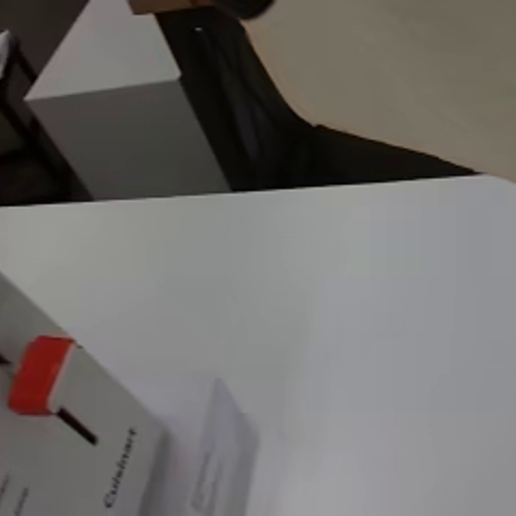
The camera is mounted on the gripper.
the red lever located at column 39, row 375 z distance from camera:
28 centimetres.
